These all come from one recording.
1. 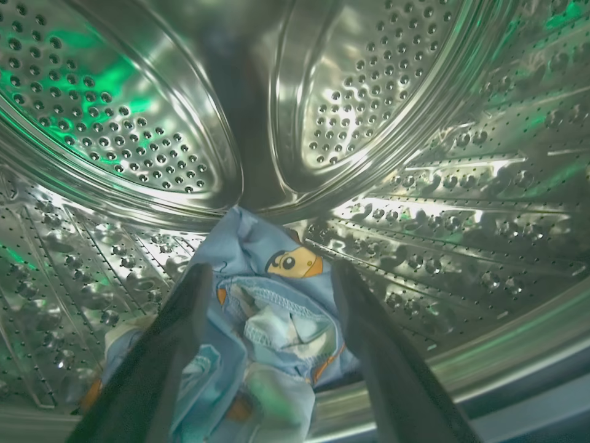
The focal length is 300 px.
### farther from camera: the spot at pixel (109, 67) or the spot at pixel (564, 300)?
spot at pixel (109, 67)

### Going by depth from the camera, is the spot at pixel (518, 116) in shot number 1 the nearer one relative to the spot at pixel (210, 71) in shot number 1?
Yep

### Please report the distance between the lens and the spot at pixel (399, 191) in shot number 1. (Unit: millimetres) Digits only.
301

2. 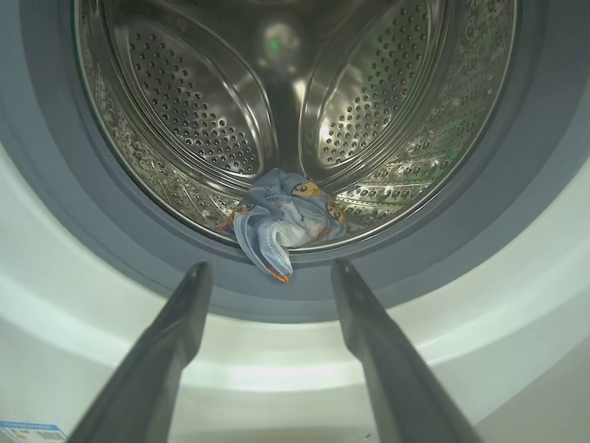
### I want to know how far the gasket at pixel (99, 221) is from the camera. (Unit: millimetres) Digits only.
171

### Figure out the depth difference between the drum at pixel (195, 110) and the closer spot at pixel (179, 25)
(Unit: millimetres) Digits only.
77

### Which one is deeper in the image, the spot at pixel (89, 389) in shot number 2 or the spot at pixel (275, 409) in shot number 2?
spot at pixel (275, 409) in shot number 2

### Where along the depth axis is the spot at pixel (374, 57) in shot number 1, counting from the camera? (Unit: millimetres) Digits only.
294

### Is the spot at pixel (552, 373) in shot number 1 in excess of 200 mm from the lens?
Nope

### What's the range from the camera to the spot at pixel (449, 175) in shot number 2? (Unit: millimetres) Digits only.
272

